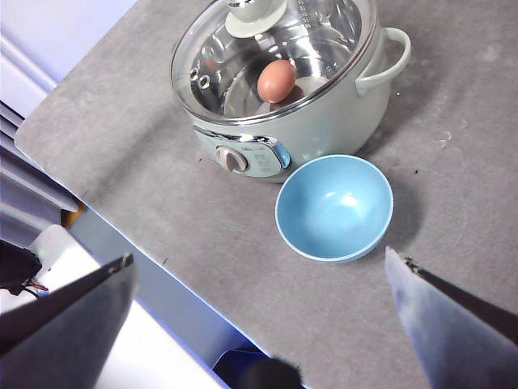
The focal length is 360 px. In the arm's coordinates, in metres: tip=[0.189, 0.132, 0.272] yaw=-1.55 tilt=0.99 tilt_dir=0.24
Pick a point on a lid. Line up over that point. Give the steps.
Lid: pixel (320, 36)
Where the gripper would land: (350, 369)
Offset right in the picture ≈ 0.020 m, ignoring height (the point only appears left of the landing spot because of the viewpoint)
Offset up in the picture ≈ 0.359 m
Picture right, in the arm's axes = (cos(yaw), sin(yaw)) = (cos(-1.55), sin(-1.55)) = (0.021, -1.000)
Picture up, in the arm's axes = (-sin(yaw), cos(yaw)) = (1.000, 0.021)
Move = offset right · picture right + offset up · picture up = 0.020 · (0.021, -1.000) + 0.359 · (1.000, 0.021) = (0.359, -0.012) m
Goal = tip + move = (0.189, 0.132) + (0.359, -0.012) = (0.548, 0.120) m
Distance to move = √(0.359² + (-0.012)²) = 0.359 m
Lined up to begin with (within 0.02 m)? 0.359 ≥ 0.02, so no
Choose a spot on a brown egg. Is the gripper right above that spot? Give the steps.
Brown egg: pixel (276, 81)
Where the gripper would land: (350, 369)
Offset right in the picture ≈ -0.039 m
Offset up in the picture ≈ 0.303 m
Picture right, in the arm's axes = (cos(yaw), sin(yaw)) = (cos(-1.55), sin(-1.55)) = (0.021, -1.000)
Picture up, in the arm's axes = (-sin(yaw), cos(yaw)) = (1.000, 0.021)
Move = offset right · picture right + offset up · picture up = -0.039 · (0.021, -1.000) + 0.303 · (1.000, 0.021) = (0.302, 0.045) m
Goal = tip + move = (0.189, 0.132) + (0.302, 0.045) = (0.491, 0.177) m
Distance to move = √(0.302² + 0.045²) = 0.305 m
Lined up (within 0.02 m)? 0.305 ≥ 0.02, so no
